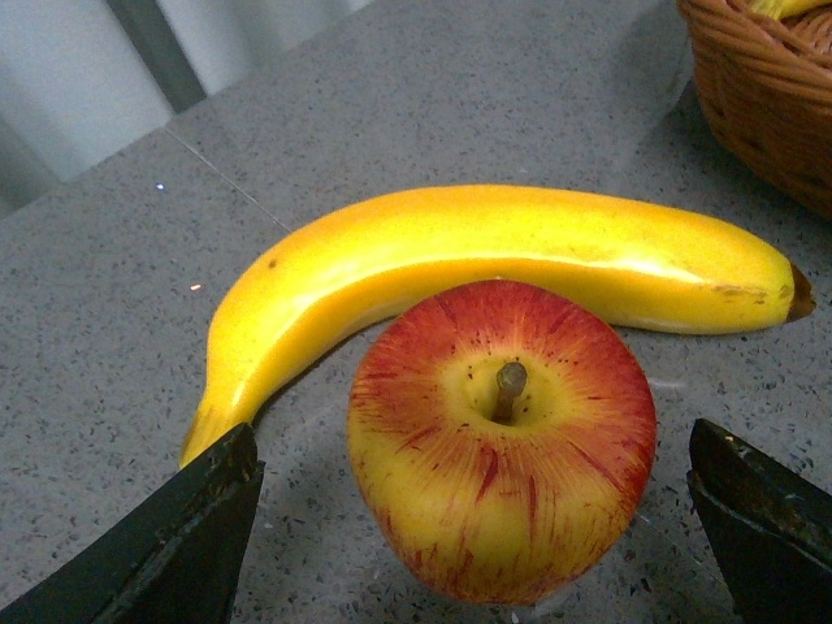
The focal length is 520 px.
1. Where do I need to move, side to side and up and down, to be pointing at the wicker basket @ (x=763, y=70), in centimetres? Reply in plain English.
9.3 cm right and 5.7 cm up to line up with the wicker basket @ (x=763, y=70).
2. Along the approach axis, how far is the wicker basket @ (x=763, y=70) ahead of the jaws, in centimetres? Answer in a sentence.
It's 8.9 cm.
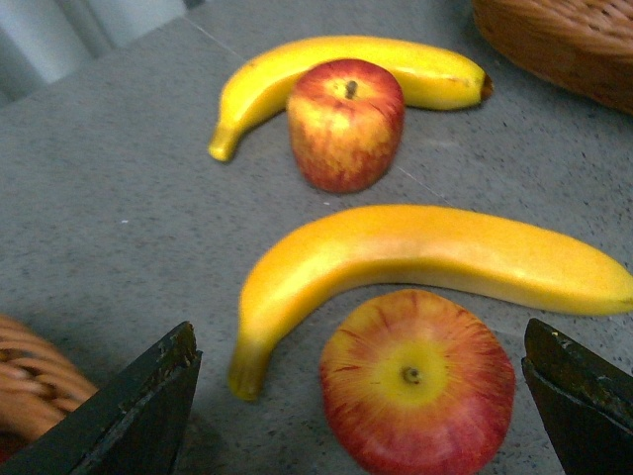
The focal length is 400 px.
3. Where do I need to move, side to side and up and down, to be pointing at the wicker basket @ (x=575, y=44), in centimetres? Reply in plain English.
14.2 cm right and 5.6 cm up to line up with the wicker basket @ (x=575, y=44).
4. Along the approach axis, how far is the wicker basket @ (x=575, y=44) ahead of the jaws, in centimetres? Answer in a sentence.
It's 17.7 cm.
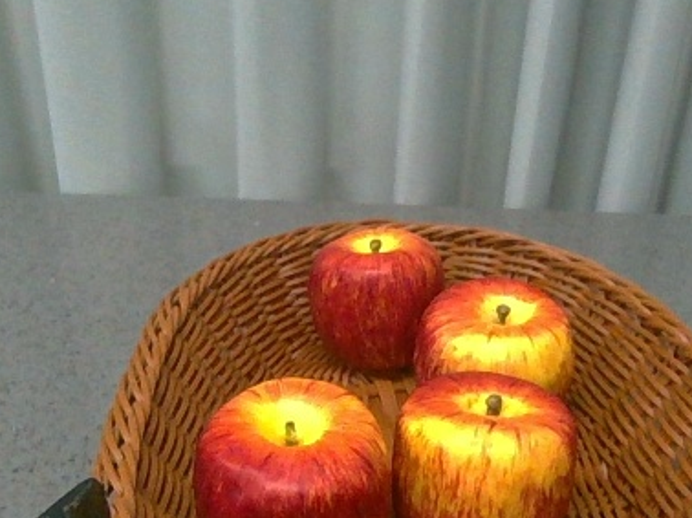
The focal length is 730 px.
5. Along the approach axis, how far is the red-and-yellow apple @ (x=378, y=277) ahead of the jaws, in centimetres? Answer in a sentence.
It's 23.4 cm.
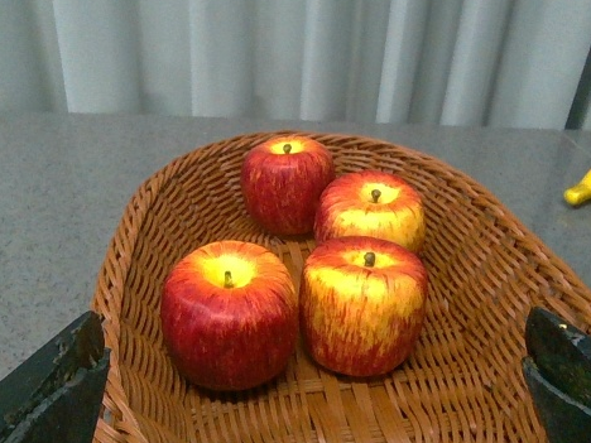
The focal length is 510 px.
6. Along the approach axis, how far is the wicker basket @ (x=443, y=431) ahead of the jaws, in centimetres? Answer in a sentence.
It's 7.6 cm.
